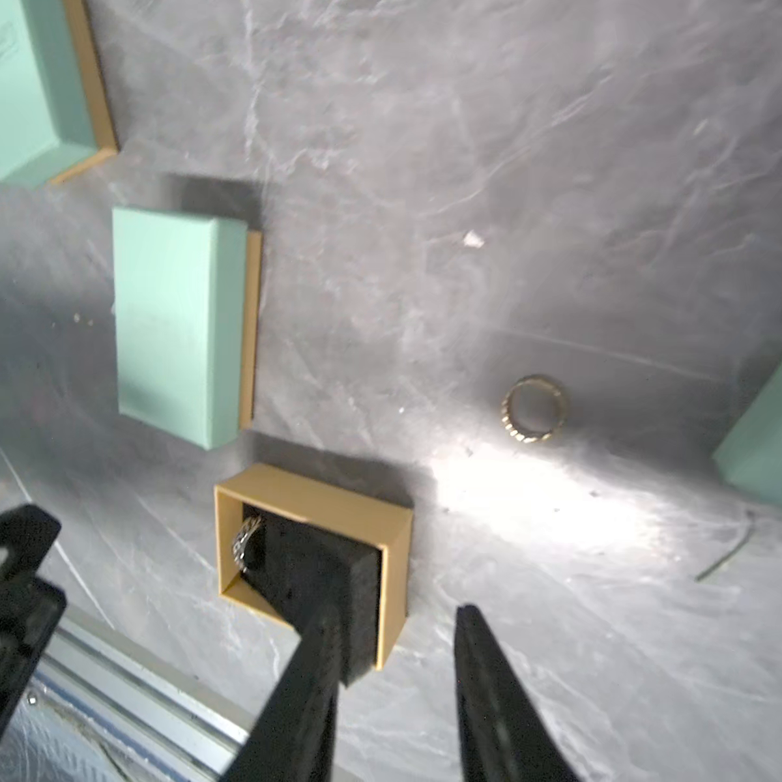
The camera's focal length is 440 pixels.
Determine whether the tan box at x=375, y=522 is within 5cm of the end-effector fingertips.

no

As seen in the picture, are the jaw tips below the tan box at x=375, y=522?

yes

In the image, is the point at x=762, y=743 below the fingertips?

yes

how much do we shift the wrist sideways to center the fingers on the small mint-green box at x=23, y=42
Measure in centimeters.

left 14.1cm

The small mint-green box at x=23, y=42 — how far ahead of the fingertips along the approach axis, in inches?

5.6in

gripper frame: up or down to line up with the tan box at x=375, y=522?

down

